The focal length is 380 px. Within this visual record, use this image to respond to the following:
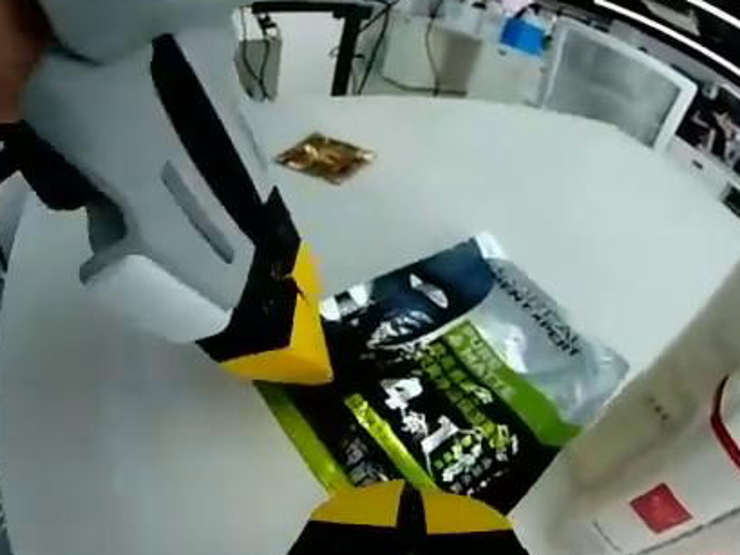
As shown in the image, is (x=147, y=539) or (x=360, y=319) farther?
(x=360, y=319)

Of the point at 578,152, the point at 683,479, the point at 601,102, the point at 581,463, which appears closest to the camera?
the point at 683,479

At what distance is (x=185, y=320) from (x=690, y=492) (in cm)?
12.4

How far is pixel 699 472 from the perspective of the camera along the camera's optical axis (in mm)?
54

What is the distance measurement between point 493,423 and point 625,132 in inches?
40.30

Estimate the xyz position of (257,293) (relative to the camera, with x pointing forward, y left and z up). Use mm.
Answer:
(91, 28, -4)

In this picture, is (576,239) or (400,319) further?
(576,239)

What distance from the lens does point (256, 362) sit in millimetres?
102

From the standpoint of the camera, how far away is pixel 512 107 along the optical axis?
581 millimetres

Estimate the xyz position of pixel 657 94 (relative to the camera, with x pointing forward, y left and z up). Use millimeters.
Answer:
(743, -766, 534)

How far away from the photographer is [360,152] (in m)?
0.302

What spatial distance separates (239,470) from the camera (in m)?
0.110

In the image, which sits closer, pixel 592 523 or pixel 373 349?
pixel 592 523

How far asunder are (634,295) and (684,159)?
2117mm

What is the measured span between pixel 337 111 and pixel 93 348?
0.332 m

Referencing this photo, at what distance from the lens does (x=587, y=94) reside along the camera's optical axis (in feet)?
3.006

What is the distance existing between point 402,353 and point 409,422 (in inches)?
1.24

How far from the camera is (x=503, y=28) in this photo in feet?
7.465

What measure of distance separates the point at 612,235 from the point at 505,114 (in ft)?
1.035

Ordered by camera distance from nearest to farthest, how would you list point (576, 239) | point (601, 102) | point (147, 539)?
1. point (147, 539)
2. point (576, 239)
3. point (601, 102)

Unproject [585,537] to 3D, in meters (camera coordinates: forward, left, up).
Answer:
(0.088, -0.068, -0.084)

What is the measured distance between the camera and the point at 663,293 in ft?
0.774

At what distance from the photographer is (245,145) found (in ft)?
0.335
